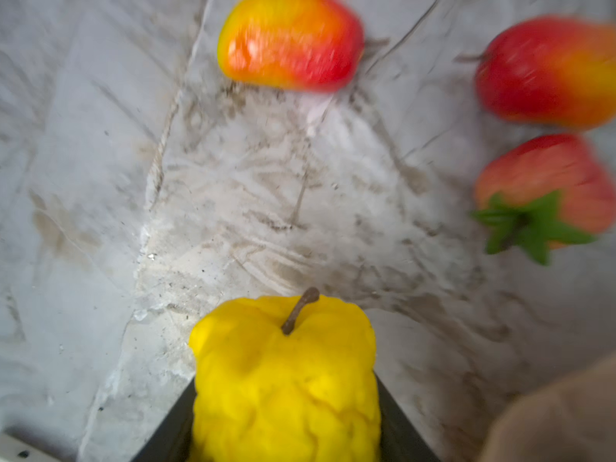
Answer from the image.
Give the depth of the surface at (476, 36) relative to the camera.
=> 179 mm, roughly.
Distance of the surface at (110, 329) from the lens?
=> That's 157 mm.
depth of the surface at (44, 359)
=> Roughly 154 mm from the viewpoint.
